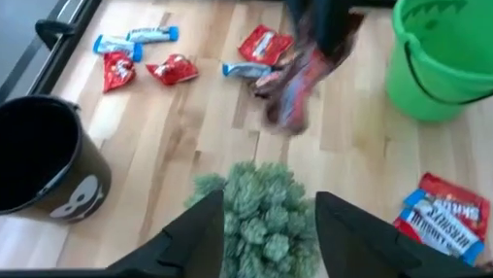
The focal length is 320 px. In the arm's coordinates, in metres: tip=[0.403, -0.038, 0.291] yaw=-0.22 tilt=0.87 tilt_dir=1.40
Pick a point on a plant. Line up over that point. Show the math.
Plant: pixel (271, 260)
Where the gripper would land: (266, 276)
Offset right in the image ≈ 0.004 m
Offset up in the image ≈ 0.013 m
Image right, in the arm's axes = (cos(yaw), sin(yaw)) = (cos(-0.22), sin(-0.22)) = (0.976, -0.218)
Image up, in the arm's axes = (-sin(yaw), cos(yaw)) = (0.218, 0.976)
Move = offset right × image right + offset up × image up = 0.004 × (0.976, -0.218) + 0.013 × (0.218, 0.976) = (0.007, 0.012) m
Goal = tip + move = (0.403, -0.038) + (0.007, 0.012) = (0.410, -0.026) m
Distance to move = √(0.007² + 0.012²) = 0.014 m
Lined up to begin with (within 0.02 m)? 0.014 < 0.02, so yes
